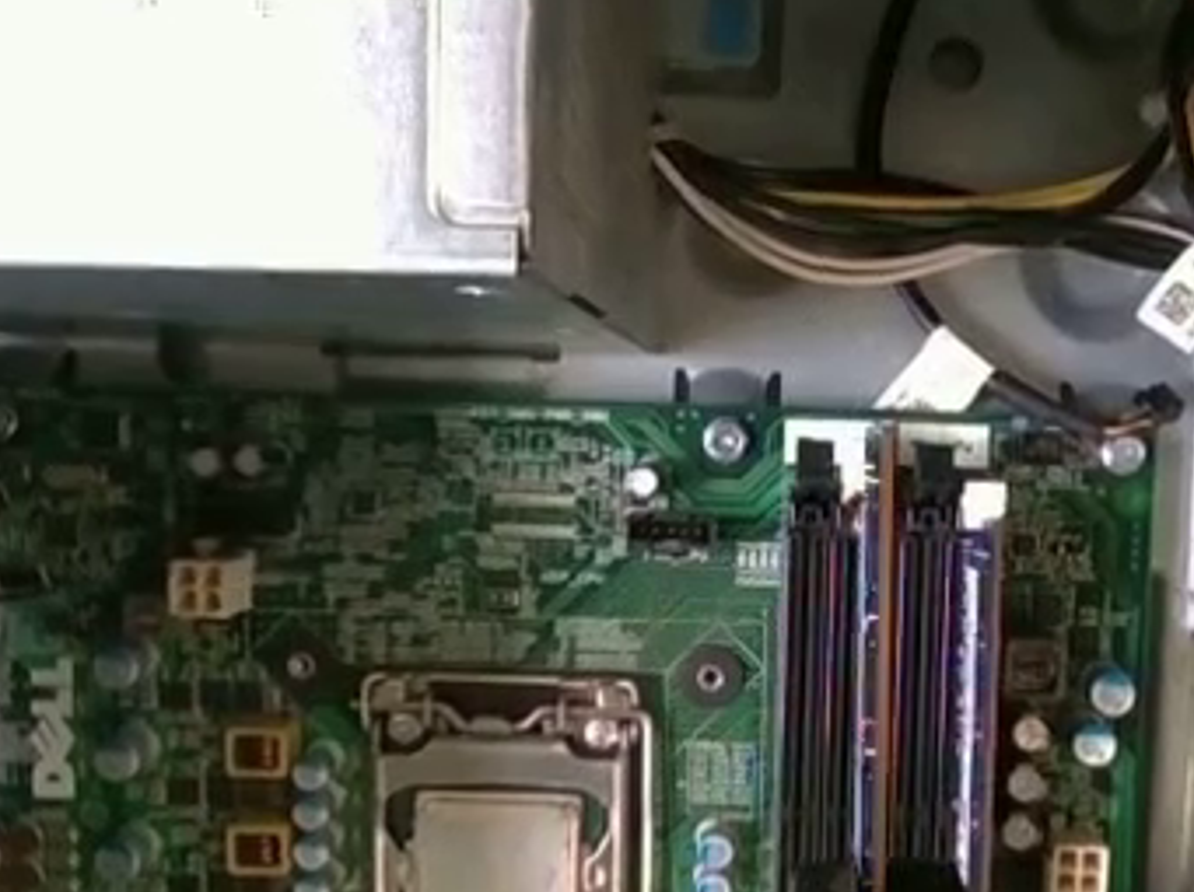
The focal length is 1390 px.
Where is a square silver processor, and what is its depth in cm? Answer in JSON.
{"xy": [491, 851], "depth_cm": 25.3}
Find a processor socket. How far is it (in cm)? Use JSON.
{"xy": [512, 781], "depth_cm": 25.2}
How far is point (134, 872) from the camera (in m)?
0.255
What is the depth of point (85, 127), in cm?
10.6
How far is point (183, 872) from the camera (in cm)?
25.7
